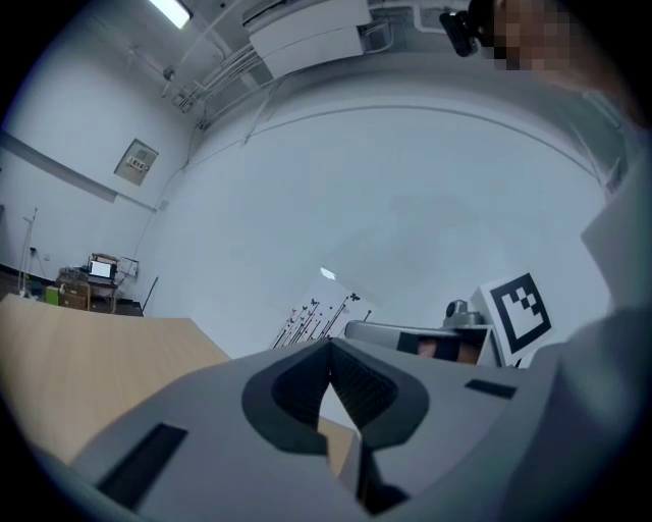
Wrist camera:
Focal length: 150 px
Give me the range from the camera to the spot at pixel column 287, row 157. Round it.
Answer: About 70 centimetres.
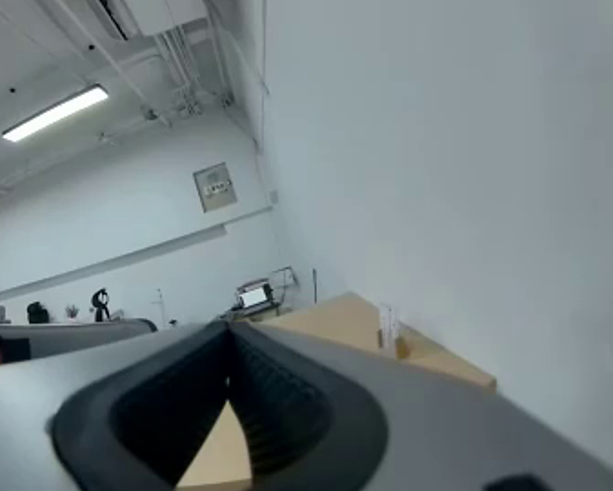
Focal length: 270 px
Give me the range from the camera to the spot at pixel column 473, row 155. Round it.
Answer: About 43 centimetres.
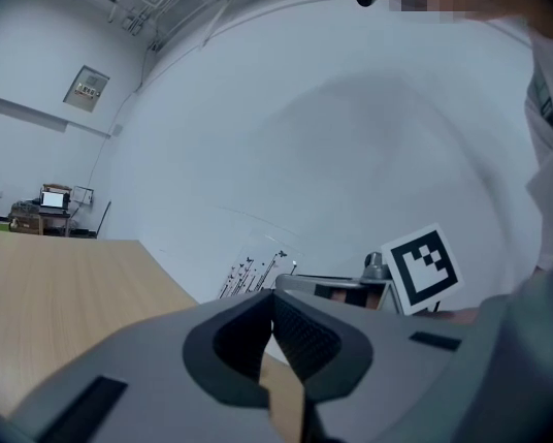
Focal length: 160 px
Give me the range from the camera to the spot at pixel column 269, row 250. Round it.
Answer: About 35 centimetres.
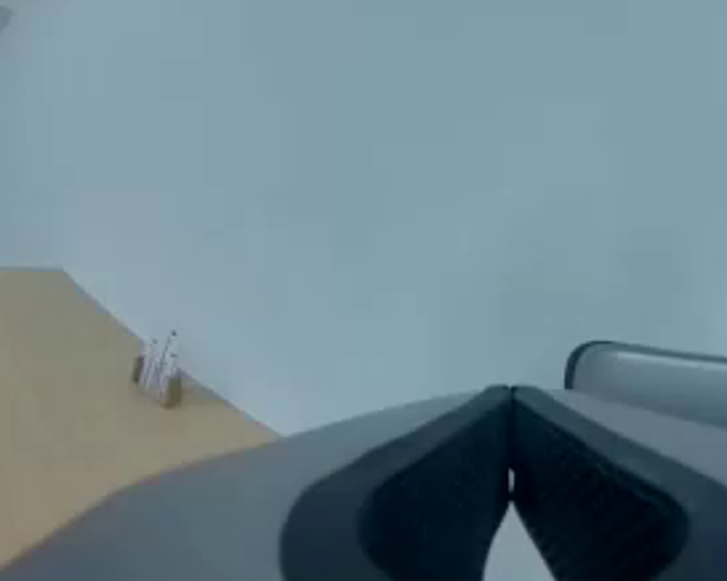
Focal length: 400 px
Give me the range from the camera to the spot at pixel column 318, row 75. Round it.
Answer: About 73 centimetres.
